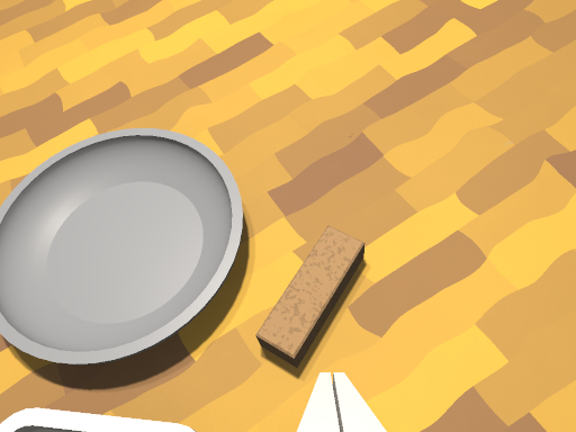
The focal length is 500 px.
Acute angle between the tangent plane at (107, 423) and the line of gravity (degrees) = 90
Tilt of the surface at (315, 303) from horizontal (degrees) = 0
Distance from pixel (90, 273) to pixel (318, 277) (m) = 0.102
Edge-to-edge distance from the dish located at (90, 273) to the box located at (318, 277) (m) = 0.022
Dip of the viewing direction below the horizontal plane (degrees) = 58
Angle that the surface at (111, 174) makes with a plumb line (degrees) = 60
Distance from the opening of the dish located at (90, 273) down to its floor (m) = 0.015
